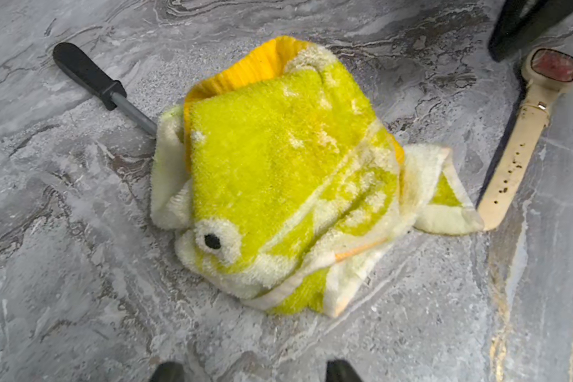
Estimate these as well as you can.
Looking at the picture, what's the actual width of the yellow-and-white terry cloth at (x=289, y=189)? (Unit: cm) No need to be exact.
12 cm.
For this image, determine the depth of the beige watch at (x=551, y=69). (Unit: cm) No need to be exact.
26 cm.
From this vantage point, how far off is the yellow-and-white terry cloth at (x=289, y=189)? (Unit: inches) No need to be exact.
7 in.
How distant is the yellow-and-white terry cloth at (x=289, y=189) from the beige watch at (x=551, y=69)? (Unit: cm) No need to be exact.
22 cm.
